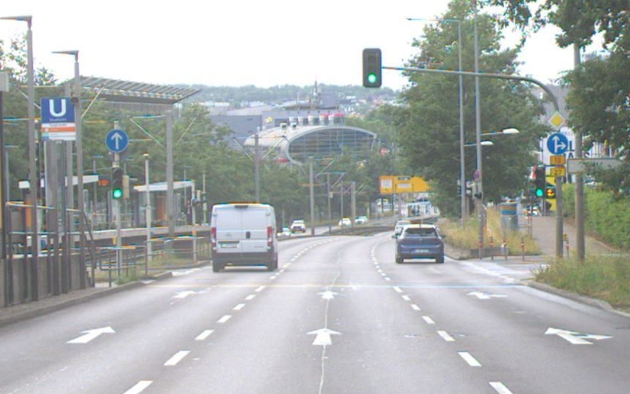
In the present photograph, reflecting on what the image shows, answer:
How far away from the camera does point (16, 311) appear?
38.0 m

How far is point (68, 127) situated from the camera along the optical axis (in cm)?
5332

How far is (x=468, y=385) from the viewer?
2330 centimetres

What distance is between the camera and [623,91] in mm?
48109
